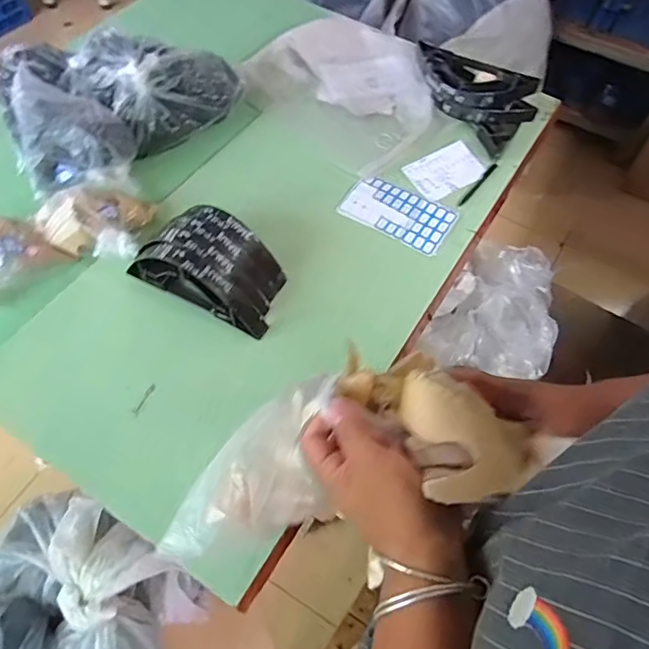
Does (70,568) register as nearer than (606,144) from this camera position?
Yes

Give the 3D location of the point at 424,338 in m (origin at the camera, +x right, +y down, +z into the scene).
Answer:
(0.216, 0.029, 1.094)

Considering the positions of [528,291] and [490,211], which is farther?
[528,291]

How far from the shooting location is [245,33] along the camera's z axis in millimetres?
1372

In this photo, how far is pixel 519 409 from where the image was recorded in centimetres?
39.0

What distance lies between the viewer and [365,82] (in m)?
1.111

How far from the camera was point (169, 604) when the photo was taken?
118.3cm

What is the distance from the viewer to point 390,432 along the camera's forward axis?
369 millimetres

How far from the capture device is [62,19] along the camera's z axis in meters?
2.294

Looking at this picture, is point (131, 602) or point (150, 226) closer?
point (150, 226)

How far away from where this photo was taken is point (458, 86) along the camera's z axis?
1034 mm

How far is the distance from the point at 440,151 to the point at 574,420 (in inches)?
31.03

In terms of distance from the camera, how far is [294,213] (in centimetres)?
93.6

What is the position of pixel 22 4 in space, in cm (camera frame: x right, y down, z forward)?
(-125.5, -132.8, 211.1)

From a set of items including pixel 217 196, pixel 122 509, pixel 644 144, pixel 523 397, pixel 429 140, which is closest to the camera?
pixel 523 397

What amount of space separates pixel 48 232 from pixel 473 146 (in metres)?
0.814

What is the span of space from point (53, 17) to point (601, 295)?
2.621 metres

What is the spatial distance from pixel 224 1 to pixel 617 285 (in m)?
1.624

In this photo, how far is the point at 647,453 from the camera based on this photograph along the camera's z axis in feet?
0.750

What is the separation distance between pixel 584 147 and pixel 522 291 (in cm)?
129.7

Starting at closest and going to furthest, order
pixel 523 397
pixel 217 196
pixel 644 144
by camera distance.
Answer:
pixel 523 397
pixel 217 196
pixel 644 144

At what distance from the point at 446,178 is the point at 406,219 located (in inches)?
5.80

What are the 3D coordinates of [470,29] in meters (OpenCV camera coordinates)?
(0.469, -0.948, 1.635)
